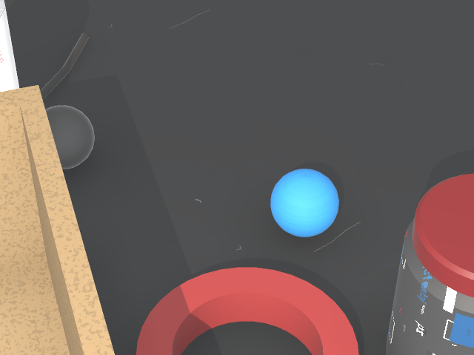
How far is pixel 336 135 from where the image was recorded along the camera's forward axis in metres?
0.680

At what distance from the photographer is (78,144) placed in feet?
2.073

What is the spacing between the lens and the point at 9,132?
524 mm

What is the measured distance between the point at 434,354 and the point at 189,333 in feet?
0.433

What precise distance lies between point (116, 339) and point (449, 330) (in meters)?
0.182

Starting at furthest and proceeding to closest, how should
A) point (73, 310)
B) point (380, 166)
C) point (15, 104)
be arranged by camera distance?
point (380, 166)
point (15, 104)
point (73, 310)

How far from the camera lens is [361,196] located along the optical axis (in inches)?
25.15

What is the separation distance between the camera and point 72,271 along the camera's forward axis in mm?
433

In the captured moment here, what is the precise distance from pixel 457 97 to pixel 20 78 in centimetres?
30.1

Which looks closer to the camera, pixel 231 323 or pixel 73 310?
pixel 73 310

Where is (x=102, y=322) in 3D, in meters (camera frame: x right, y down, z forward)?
(-0.053, 0.058, 0.413)

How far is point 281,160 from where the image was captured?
66.2cm

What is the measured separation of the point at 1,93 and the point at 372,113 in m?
0.274

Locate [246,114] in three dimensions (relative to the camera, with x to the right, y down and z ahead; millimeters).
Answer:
(6, -42, 696)

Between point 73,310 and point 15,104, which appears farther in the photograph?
point 15,104

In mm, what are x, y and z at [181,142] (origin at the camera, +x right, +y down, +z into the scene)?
(-36, -23, 674)

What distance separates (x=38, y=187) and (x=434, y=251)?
186mm

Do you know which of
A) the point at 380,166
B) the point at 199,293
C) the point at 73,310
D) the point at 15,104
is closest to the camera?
the point at 73,310

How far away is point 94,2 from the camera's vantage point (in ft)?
2.595

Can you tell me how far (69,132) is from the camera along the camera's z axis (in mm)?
628

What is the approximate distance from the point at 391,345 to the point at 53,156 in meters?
0.194

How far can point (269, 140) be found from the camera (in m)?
0.676

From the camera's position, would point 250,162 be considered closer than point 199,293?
No
